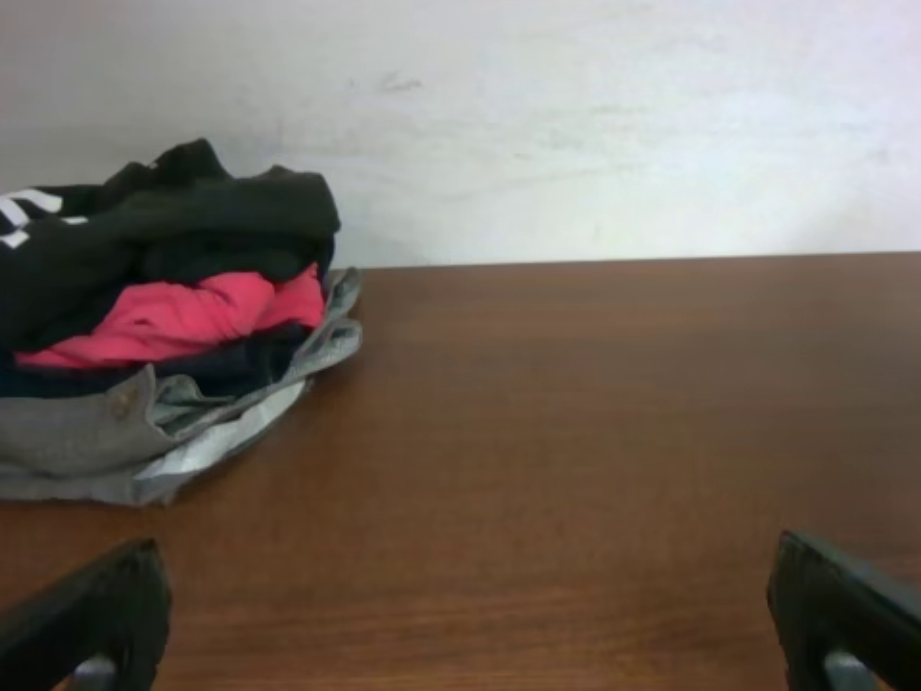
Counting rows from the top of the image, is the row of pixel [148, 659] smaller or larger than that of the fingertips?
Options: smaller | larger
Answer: larger
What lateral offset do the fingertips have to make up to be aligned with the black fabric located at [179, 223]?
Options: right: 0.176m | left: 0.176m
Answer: left: 0.176m
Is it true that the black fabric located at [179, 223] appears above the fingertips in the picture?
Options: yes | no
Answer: yes
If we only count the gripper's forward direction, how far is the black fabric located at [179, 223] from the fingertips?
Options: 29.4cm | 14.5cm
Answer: 29.4cm
